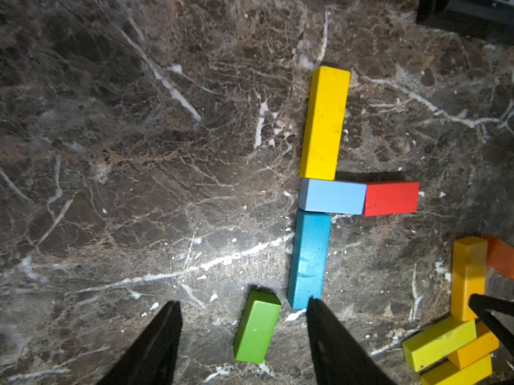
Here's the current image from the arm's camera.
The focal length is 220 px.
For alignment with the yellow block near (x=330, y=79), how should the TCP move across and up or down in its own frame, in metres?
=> To line the gripper up with the yellow block near (x=330, y=79) in its own frame, it should move 0.076 metres to the right and 0.082 metres up.
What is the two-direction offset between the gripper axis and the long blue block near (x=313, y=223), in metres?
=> The alignment correction needed for the long blue block near (x=313, y=223) in the gripper frame is 0.067 metres to the right and 0.030 metres down.
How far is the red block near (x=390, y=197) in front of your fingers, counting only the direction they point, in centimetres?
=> Roughly 12.0 centimetres.
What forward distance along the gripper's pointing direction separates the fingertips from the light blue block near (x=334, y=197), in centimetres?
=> The light blue block near (x=334, y=197) is 11.0 centimetres ahead.
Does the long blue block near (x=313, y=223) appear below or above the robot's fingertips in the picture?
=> In the picture, the long blue block near (x=313, y=223) is above the robot's fingertips.
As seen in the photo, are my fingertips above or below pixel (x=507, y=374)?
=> In the photo, the fingertips are above pixel (x=507, y=374).
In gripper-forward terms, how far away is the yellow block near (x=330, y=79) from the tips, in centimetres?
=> 14.0 centimetres or so.
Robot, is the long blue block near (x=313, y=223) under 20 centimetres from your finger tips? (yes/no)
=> Yes.
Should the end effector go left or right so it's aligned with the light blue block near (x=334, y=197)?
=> The answer is right.
